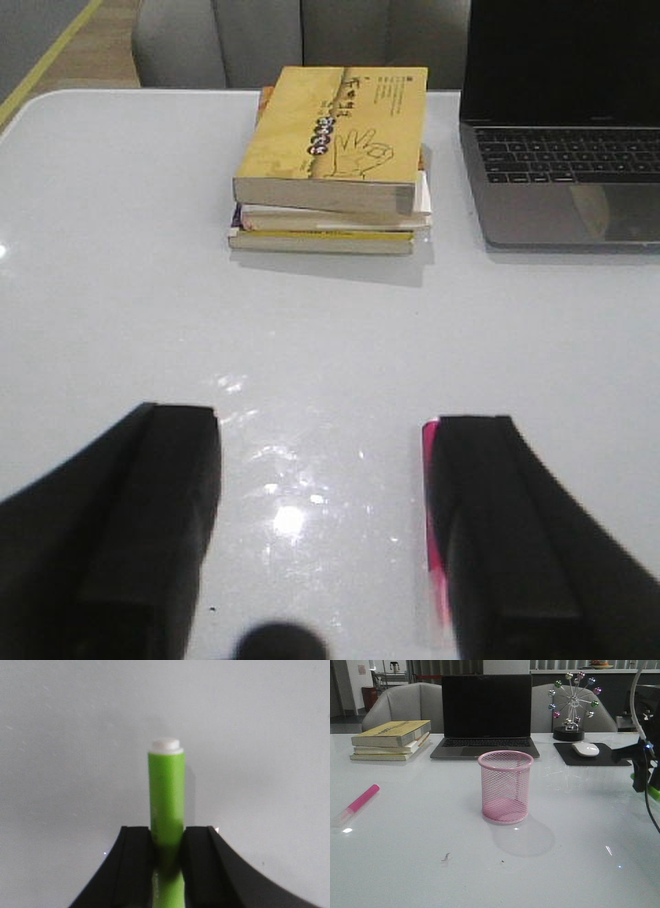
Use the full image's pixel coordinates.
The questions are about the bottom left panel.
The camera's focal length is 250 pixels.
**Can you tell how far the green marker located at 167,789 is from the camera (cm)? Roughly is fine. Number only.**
9

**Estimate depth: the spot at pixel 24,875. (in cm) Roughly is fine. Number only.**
14

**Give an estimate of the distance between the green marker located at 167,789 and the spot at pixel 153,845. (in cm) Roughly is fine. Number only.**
3

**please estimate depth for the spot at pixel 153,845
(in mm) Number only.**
105

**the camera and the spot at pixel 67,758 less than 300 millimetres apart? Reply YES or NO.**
YES

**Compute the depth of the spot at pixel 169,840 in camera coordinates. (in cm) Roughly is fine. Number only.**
10

